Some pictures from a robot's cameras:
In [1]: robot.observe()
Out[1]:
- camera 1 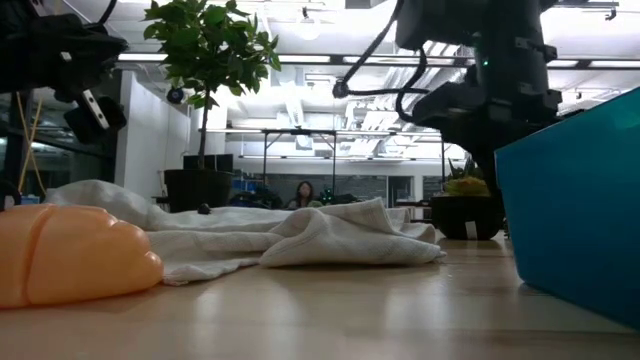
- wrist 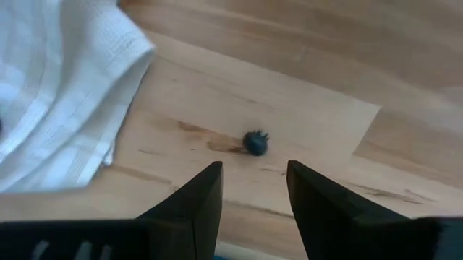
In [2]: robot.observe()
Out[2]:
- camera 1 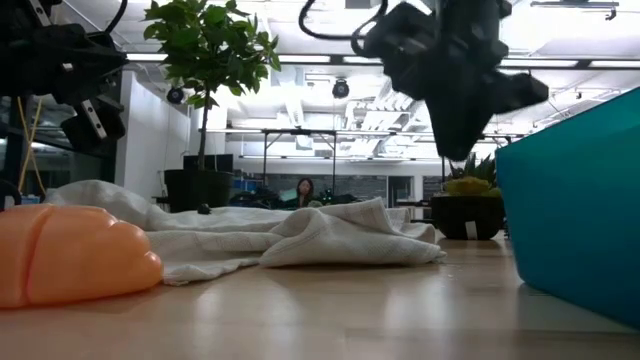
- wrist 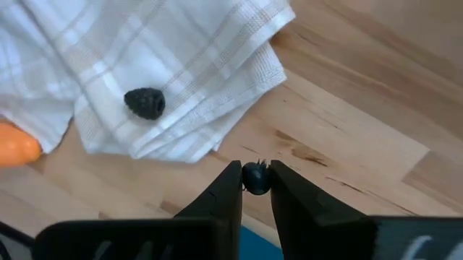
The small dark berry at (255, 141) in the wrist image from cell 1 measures 14 millimeters across.
